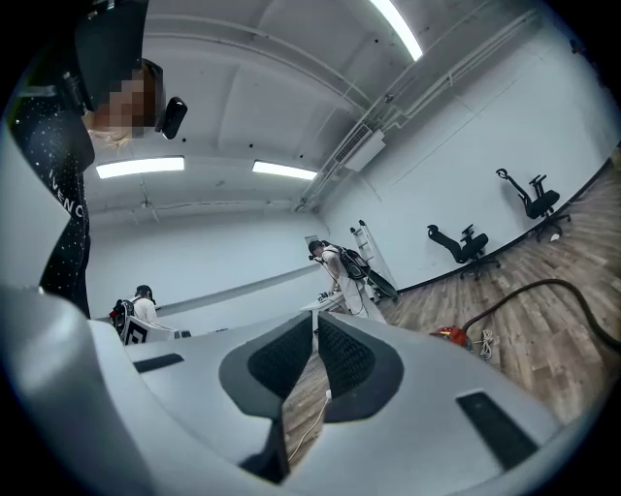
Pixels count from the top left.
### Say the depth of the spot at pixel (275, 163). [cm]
215

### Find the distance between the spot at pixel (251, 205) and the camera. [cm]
338

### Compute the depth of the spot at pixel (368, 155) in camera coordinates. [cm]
275

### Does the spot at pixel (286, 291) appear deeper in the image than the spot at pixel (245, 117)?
yes

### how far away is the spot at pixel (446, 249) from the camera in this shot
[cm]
223

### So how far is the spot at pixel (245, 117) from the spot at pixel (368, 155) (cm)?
246

